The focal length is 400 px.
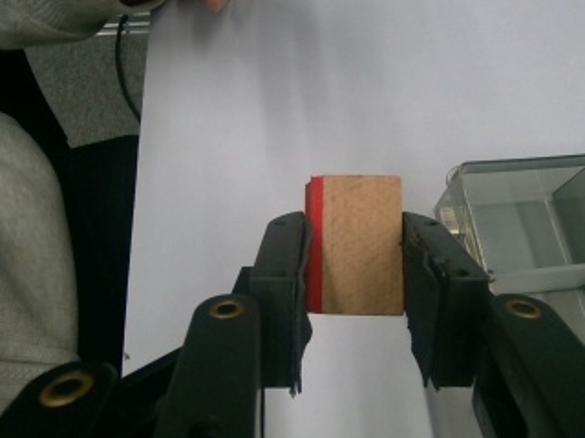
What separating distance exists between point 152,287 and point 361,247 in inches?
5.37

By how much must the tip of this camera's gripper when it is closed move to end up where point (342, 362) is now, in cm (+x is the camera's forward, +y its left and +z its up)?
(6.2, -0.6, -5.7)

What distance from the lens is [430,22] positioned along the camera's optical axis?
248 mm

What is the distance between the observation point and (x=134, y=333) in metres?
0.18

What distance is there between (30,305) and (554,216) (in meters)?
0.28

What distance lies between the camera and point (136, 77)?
100.1cm

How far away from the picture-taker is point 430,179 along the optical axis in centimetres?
20.6

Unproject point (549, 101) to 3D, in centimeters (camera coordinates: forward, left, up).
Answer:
(22.3, -15.1, 7.0)

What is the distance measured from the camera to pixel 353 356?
0.17 m

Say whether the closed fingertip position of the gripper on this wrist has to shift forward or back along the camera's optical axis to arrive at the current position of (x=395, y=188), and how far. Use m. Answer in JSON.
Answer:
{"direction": "back", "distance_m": 0.028}

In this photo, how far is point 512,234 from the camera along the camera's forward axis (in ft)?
0.63

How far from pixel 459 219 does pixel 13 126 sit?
0.32 meters

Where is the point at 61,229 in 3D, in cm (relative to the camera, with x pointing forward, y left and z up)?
(26.7, 14.9, -0.6)

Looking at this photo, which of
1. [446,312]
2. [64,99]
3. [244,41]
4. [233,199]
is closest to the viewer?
[446,312]

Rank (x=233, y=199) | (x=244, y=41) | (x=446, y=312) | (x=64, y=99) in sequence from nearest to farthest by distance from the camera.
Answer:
(x=446, y=312), (x=233, y=199), (x=244, y=41), (x=64, y=99)

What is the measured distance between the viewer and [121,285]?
28.1 centimetres

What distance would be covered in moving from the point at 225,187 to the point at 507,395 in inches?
6.66

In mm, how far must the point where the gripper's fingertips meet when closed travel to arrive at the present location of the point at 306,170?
105

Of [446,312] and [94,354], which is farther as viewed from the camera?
[94,354]

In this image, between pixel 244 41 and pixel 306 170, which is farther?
pixel 244 41

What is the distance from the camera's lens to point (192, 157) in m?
0.22

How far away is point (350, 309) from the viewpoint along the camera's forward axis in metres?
0.08

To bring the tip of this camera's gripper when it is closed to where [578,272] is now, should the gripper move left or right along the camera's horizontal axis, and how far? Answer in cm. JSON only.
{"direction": "right", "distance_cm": 9.7}

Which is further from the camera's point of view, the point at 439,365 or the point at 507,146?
the point at 507,146

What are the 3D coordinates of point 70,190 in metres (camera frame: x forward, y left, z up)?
(0.314, 0.169, 0.022)

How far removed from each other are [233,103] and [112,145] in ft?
0.58

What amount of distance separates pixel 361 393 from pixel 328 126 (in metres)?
0.14
